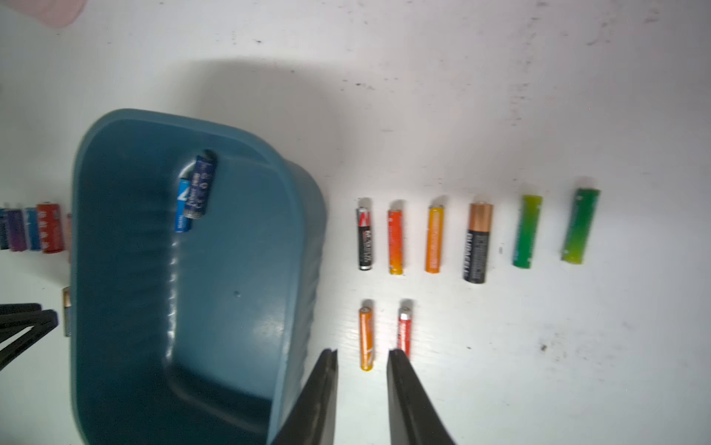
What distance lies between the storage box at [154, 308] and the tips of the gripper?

22.0 centimeters

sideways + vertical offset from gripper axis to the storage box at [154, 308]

Left 18.0 centimeters, down 7.5 centimeters

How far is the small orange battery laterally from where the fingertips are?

Right 0.8 centimeters

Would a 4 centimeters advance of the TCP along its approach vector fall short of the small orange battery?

Yes

